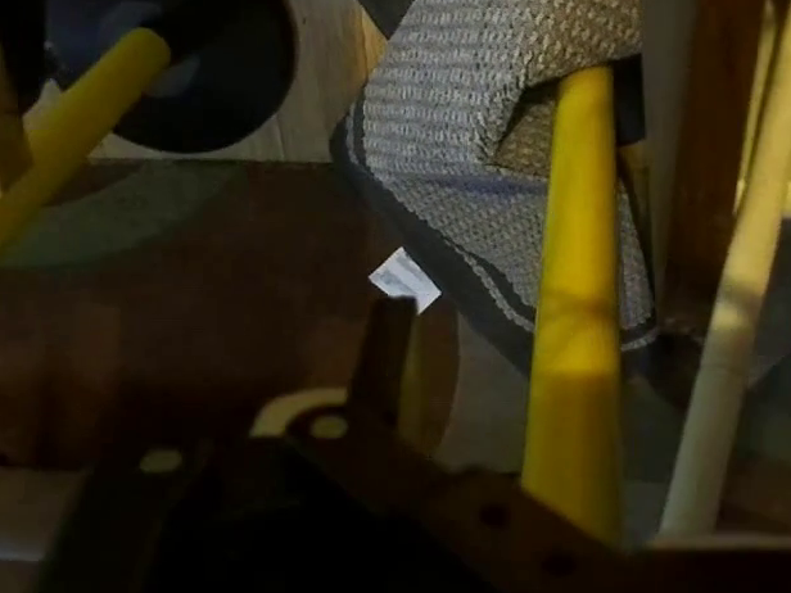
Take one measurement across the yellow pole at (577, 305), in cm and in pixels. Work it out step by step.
Physical size ~ 5.7 cm
Edge pixels: (538, 305), (617, 305)
Size in the image = 617 - 538 = 79 px
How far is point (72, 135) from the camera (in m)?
1.017
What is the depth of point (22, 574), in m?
1.408
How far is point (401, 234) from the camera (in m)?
1.367
